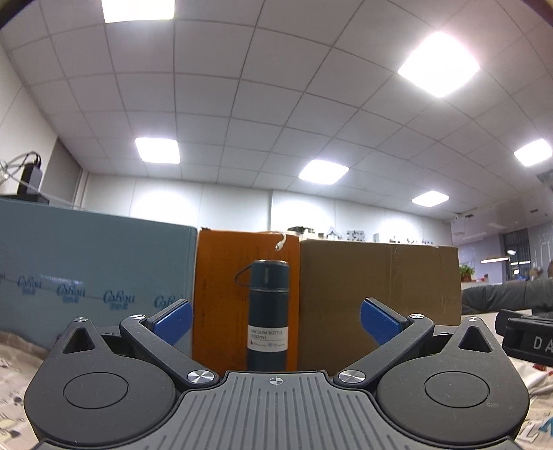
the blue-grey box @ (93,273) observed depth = 1.1 feet
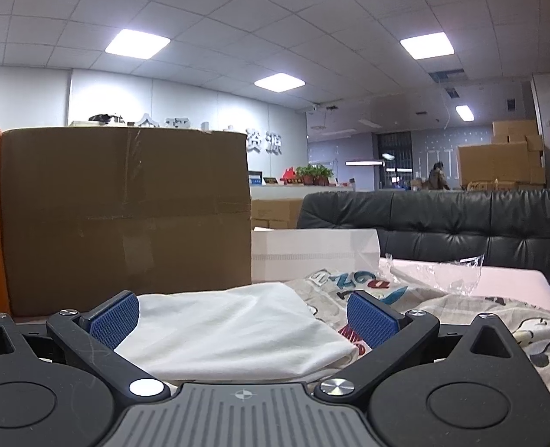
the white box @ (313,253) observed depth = 2.1 feet
